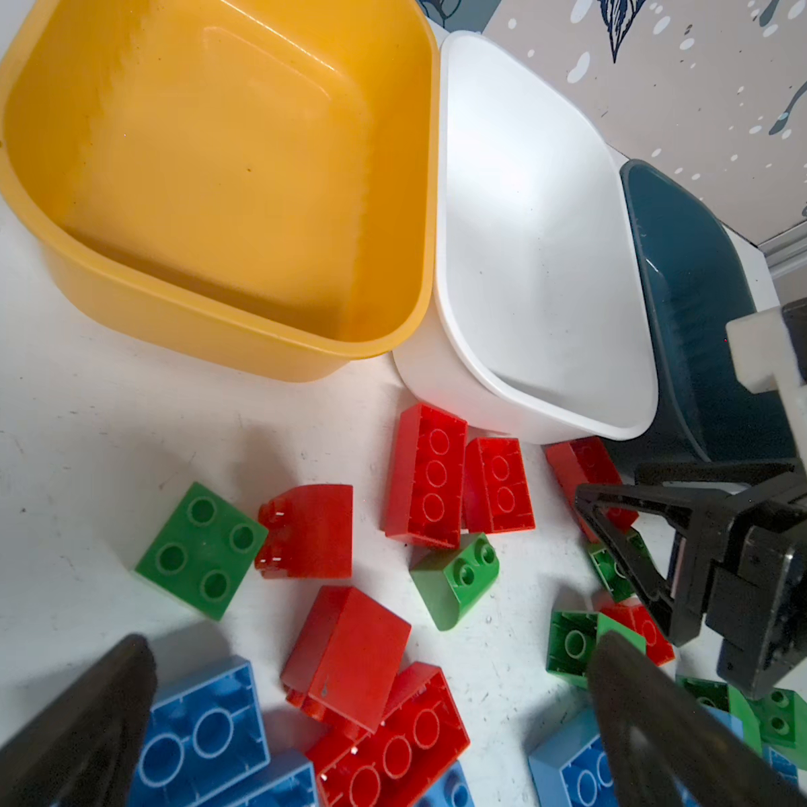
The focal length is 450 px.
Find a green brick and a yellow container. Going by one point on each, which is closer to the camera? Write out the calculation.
Green brick: at (199, 556), depth ~ 14.9 cm
Yellow container: at (212, 141), depth ~ 24.6 cm
Comparison: 14.9 < 24.6
Closer to the camera: green brick
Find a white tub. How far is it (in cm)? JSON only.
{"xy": [530, 354], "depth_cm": 32.2}
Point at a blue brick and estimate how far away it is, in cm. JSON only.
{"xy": [204, 744], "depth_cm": 15.0}
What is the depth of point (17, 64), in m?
0.142
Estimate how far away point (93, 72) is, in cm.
19.9
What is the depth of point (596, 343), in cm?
31.0
